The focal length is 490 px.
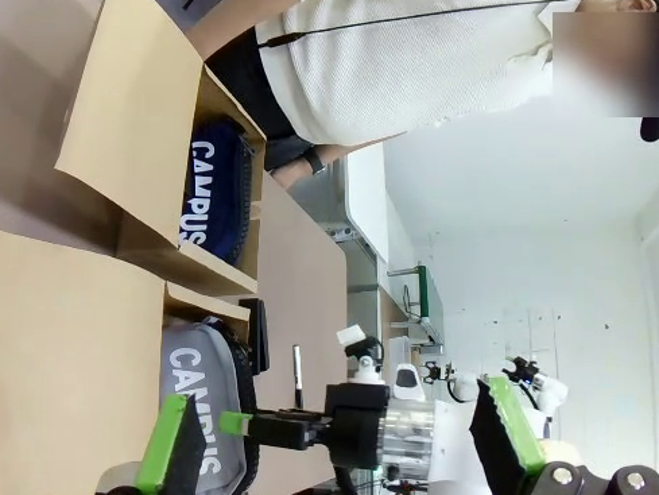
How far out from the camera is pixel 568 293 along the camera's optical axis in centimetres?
336.7

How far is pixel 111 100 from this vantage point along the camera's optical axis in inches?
14.12

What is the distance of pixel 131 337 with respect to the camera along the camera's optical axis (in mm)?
390

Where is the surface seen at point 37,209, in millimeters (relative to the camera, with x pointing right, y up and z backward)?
(-270, 38, -397)

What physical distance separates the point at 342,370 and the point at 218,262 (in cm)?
77.8

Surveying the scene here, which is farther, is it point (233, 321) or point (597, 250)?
point (597, 250)

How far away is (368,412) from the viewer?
46.7 centimetres

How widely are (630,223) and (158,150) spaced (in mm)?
3926

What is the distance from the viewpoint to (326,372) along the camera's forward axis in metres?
1.11

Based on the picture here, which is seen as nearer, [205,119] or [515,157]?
[205,119]

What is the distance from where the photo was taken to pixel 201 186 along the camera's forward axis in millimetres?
601

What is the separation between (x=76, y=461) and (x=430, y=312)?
225.7 centimetres

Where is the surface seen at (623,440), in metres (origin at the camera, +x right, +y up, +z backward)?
(2.102, -1.332, -2.841)

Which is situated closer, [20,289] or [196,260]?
[20,289]

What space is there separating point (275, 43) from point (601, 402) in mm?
3313

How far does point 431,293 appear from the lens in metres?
2.47

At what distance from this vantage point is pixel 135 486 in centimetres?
9.2

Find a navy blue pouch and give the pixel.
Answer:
[213,190]
